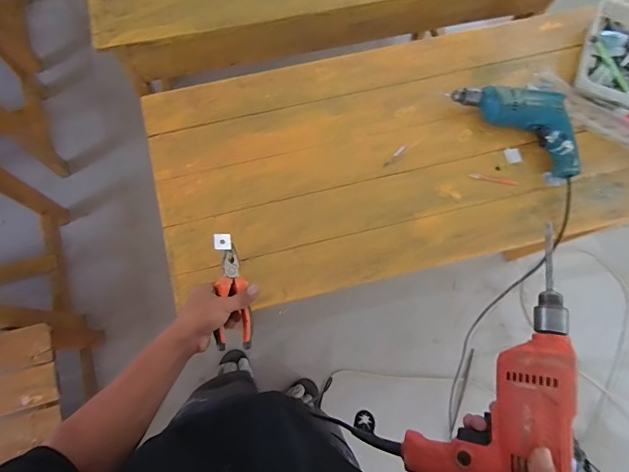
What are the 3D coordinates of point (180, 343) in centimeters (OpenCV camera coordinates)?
(-17.4, 13.8, 50.5)

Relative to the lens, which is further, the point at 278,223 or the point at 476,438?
the point at 278,223

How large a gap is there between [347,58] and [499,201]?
16.39 inches

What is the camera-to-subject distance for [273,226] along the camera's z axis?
2.466 feet

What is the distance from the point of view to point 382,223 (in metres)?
0.764

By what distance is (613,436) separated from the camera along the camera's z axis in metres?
1.656

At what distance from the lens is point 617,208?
830 mm

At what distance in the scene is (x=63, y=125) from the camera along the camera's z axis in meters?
1.335

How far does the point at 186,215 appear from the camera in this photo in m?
0.736

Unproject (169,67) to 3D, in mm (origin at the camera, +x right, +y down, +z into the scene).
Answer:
(-354, -409, 949)

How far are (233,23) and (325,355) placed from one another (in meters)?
1.144

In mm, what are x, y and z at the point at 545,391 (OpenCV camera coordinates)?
(235, 159, 438)

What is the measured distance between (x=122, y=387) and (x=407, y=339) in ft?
3.824

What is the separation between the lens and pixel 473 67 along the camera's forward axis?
87.2 centimetres

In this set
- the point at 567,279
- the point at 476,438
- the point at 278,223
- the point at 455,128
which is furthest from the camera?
the point at 567,279

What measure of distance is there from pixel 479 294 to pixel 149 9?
127.6 centimetres

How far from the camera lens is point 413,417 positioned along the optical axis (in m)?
1.248

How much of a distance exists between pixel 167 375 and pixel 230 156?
438mm

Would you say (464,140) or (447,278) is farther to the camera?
(447,278)

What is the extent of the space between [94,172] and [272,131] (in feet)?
3.554

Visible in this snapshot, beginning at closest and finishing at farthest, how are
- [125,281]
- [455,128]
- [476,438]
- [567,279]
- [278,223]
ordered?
[476,438]
[278,223]
[455,128]
[125,281]
[567,279]

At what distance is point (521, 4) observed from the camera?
105.7cm

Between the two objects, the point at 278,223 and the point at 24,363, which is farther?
the point at 24,363
